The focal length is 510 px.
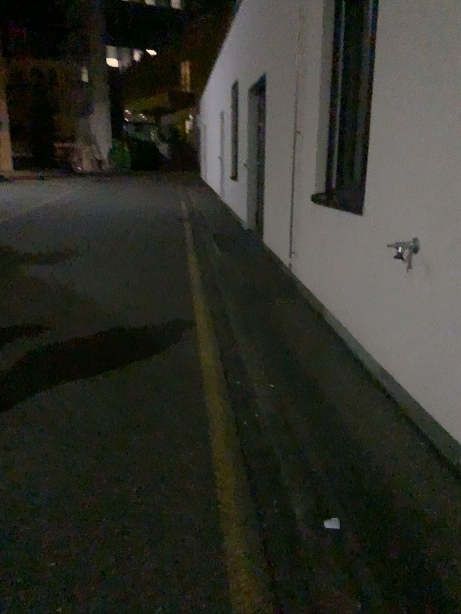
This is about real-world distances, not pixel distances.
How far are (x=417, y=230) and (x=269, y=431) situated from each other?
1.23 m

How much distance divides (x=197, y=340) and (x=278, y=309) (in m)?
0.86

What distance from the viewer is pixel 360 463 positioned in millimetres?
2230

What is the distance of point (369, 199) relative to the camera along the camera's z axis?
10.1ft

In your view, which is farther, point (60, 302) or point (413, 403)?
point (60, 302)

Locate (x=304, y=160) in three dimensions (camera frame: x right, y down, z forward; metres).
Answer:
(0.67, -1.24, 4.52)

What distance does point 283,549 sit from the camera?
5.97ft

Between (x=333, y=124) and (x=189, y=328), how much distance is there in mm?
2036

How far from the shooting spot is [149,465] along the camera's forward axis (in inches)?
89.2

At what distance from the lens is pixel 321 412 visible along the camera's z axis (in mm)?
2676

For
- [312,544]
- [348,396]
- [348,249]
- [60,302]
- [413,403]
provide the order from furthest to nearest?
[60,302], [348,249], [348,396], [413,403], [312,544]

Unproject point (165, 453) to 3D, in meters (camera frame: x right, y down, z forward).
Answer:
(-0.30, 0.71, 2.37)

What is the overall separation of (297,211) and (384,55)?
214cm

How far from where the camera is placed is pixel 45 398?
286 centimetres

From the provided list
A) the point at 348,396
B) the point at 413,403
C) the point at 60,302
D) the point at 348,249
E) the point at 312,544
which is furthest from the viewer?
the point at 60,302

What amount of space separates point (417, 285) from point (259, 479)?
3.88ft

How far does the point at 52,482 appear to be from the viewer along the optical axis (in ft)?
6.99

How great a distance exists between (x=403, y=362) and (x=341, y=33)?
2.76m

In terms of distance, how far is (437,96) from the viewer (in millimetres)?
2238

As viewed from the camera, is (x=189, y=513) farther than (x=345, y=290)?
No

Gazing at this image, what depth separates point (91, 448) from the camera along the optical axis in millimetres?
2385

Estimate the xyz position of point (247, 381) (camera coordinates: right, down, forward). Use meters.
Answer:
(0.11, 0.50, 3.10)

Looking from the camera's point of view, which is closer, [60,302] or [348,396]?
[348,396]
